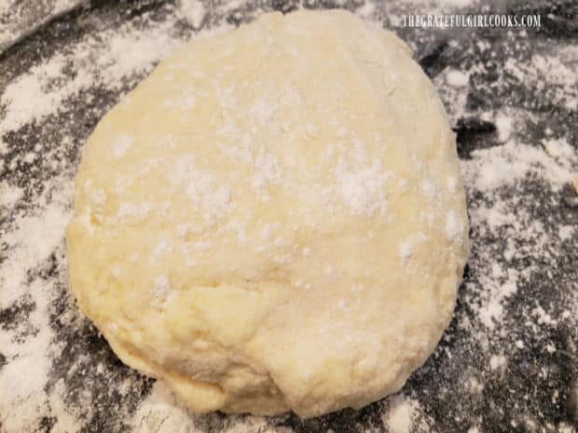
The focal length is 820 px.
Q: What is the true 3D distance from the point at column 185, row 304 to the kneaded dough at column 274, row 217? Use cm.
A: roughly 5.5 cm
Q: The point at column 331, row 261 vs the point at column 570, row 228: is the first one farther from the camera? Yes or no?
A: no
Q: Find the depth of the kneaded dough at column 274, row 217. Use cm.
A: roughly 36.7 cm
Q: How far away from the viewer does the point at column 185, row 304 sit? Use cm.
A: roughly 36.1 cm
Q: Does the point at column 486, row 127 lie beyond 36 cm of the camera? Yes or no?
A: yes
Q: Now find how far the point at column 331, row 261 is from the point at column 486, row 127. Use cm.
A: roughly 15.8 cm
